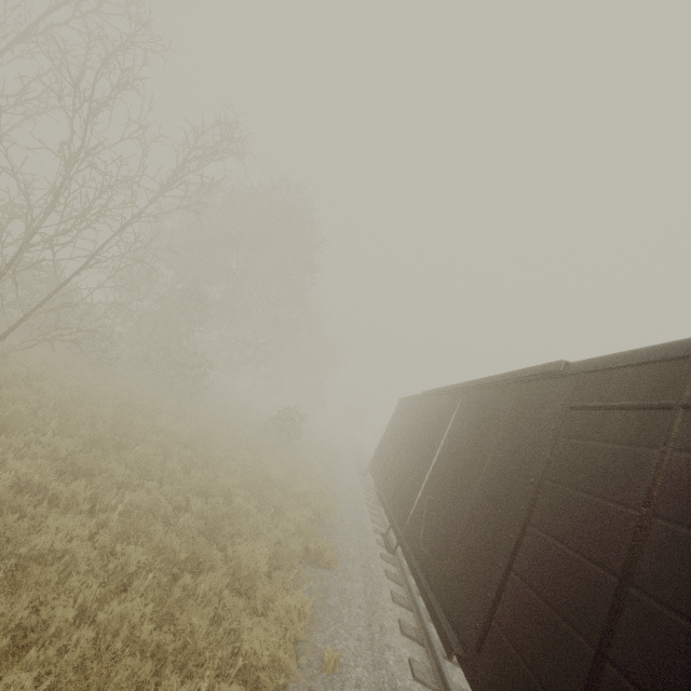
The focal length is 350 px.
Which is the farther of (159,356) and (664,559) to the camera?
(159,356)

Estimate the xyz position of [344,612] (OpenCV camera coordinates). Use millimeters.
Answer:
(-10, 4737, 6125)

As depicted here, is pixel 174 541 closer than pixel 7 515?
No

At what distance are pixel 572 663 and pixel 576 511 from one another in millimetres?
1142

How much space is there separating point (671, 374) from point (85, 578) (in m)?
6.96

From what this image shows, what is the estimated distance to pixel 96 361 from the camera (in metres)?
16.7

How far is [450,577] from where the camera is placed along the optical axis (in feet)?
15.6

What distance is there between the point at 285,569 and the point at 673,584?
681cm

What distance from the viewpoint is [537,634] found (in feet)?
9.77

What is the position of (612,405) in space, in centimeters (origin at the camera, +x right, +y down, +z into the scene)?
(259, 58, 335)

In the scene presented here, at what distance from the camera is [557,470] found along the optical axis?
3721 millimetres

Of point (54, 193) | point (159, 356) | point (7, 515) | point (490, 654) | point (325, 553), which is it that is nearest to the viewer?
point (490, 654)

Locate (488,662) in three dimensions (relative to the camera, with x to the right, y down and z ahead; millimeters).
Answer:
(1388, 3074, 3352)

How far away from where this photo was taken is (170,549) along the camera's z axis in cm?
556

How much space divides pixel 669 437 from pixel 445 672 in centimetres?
498

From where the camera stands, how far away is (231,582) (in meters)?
5.97

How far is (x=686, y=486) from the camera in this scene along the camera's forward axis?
2396 millimetres

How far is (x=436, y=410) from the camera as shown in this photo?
942cm

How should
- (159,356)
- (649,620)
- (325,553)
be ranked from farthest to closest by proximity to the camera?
(159,356) → (325,553) → (649,620)

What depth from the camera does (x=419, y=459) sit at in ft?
28.8

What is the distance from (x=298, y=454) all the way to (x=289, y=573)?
11.1 m

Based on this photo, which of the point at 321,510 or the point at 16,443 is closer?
the point at 16,443
